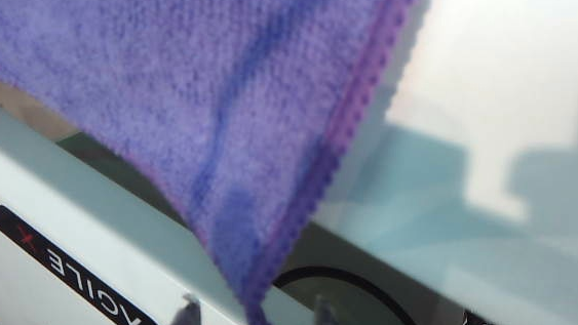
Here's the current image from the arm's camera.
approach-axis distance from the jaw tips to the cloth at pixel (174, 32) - 0.028 meters
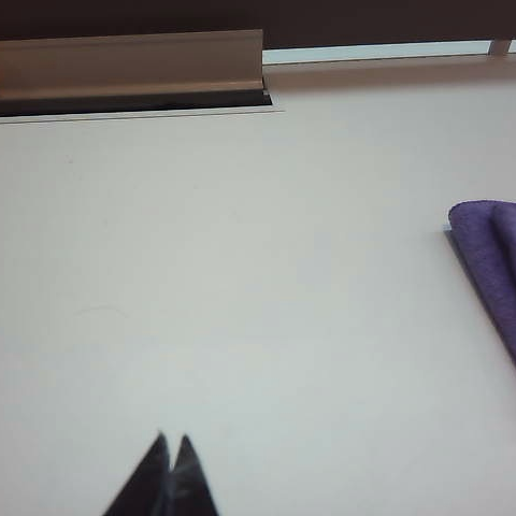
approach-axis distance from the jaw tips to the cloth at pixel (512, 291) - 0.166 meters
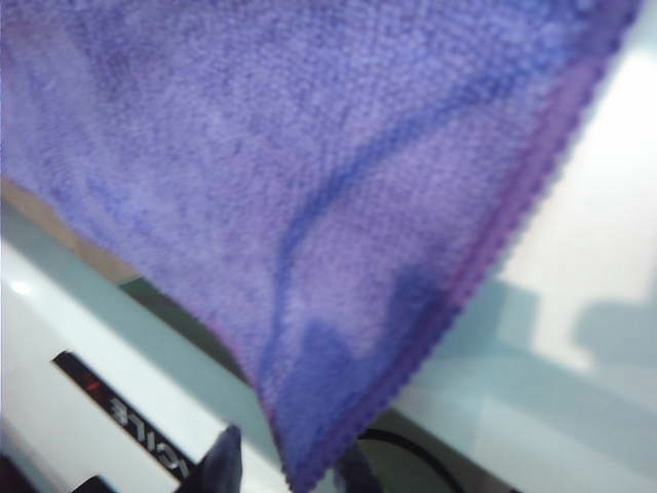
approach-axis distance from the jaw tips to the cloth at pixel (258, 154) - 0.029 meters
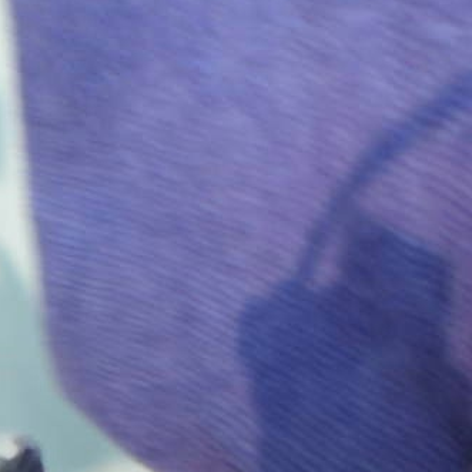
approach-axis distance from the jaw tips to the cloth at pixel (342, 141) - 0.051 meters
